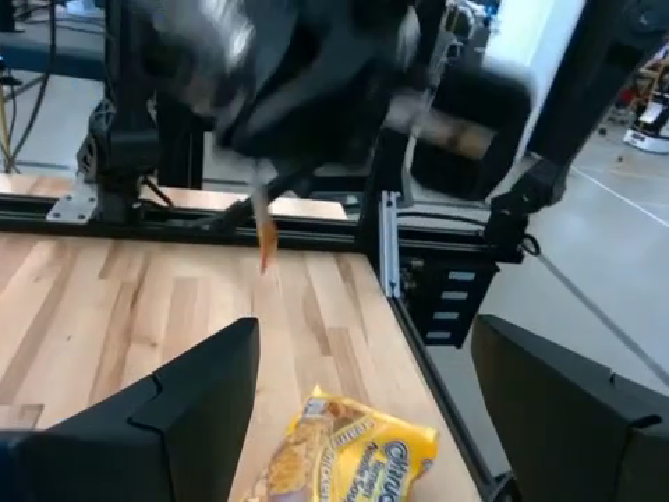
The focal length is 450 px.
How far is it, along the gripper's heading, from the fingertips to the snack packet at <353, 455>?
0.176 m
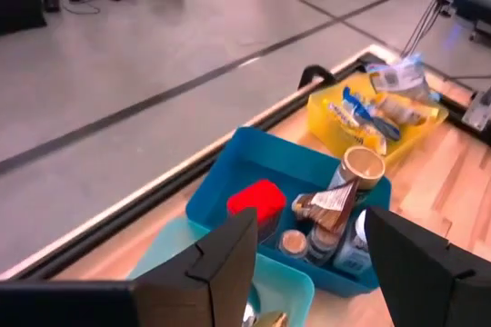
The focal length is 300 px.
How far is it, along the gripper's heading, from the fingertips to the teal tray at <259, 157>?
0.378 m
